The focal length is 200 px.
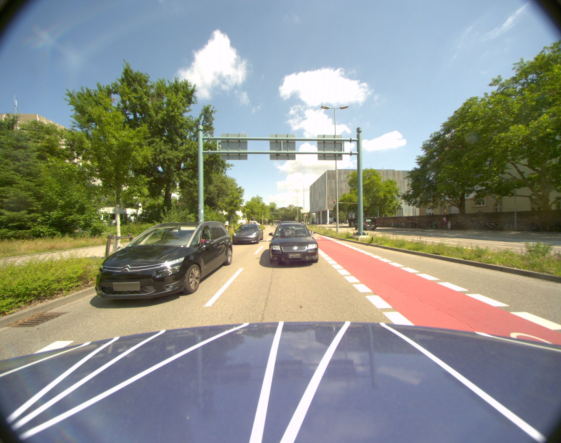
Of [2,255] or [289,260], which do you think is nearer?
[289,260]

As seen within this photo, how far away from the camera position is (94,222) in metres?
13.7

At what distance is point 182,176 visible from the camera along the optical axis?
21.4 metres

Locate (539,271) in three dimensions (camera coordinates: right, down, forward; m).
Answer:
(6.24, 1.15, 4.77)

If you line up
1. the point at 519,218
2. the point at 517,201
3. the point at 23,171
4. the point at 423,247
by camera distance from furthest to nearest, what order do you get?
1. the point at 517,201
2. the point at 519,218
3. the point at 23,171
4. the point at 423,247

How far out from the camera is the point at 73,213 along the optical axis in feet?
42.2

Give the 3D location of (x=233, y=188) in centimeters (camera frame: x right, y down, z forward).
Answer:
(-1040, -747, 4231)

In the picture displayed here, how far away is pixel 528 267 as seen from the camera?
5274 millimetres

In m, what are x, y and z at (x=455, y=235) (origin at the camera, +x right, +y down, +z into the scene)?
(19.57, 1.29, 22.24)

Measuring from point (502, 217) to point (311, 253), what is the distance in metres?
30.5

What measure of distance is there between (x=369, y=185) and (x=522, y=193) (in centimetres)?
2748

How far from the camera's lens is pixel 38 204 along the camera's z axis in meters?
12.7

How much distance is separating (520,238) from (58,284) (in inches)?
1106

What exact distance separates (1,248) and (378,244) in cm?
1808

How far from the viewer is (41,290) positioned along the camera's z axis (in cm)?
385

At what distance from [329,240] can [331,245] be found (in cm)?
283

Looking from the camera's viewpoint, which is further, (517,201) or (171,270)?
(517,201)

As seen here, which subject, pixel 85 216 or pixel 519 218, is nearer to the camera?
pixel 85 216

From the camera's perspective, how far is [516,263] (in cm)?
560

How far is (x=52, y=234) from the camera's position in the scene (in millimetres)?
12383

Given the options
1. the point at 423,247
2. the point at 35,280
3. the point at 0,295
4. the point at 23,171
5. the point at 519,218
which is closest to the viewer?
the point at 0,295

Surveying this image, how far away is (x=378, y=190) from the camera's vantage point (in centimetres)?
4820

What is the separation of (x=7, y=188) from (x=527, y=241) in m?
35.5
